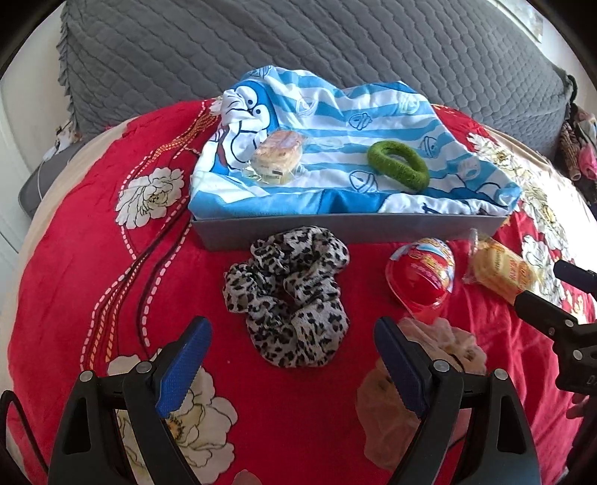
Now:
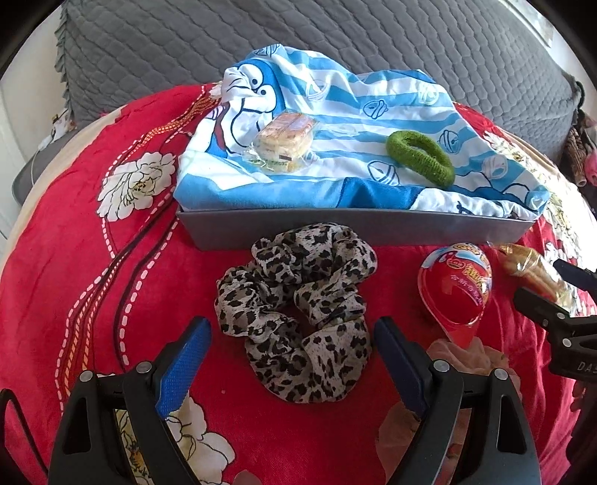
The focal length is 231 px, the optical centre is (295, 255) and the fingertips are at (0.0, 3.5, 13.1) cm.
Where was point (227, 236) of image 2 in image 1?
[231, 239]
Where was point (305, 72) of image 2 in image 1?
[295, 91]
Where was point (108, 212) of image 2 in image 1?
[126, 221]
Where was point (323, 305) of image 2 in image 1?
[305, 288]
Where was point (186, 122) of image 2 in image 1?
[190, 139]
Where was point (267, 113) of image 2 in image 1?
[262, 130]
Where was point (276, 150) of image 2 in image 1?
[270, 166]
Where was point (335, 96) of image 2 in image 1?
[323, 111]
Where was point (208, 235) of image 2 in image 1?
[215, 239]
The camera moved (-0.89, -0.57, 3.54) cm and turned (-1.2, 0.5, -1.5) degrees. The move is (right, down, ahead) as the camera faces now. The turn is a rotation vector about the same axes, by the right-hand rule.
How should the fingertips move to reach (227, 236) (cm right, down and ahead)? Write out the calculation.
In image 1: (231, 239)
Lens distortion: small
Without the rotation = (231, 239) rotated by (1.2, -0.5, 1.5) degrees = (229, 232)
Parallax in y = 232 − 236 = -4 px, too small to triangulate
Depth ≈ 13.9 cm
Right of the camera = (x − centre x) × depth / focal length = (227 − 295) × 13.9 / 231 = -4.1 cm
Down from the camera = (y − centre y) × depth / focal length = (236 − 255) × 13.9 / 231 = -1.1 cm
Offset = (right, down, depth) − fingertips = (-4.1, -1.1, 13.9) − (0.0, 3.5, 13.1) = (-4.1, -4.6, 0.8) cm
Would the fingertips close on that exact spot? no
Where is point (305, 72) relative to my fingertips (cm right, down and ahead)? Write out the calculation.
In image 1: (295, 91)
Lens distortion: too large to triangulate
Depth ≈ 21.0 cm
Right of the camera ≈ 1.2 cm
Down from the camera ≈ -21.6 cm
Offset = (right, down, depth) − fingertips = (1.2, -21.6, 21.0) − (0.0, 3.5, 13.1) = (1.2, -25.1, 7.9) cm
Would the fingertips close on that exact spot? no
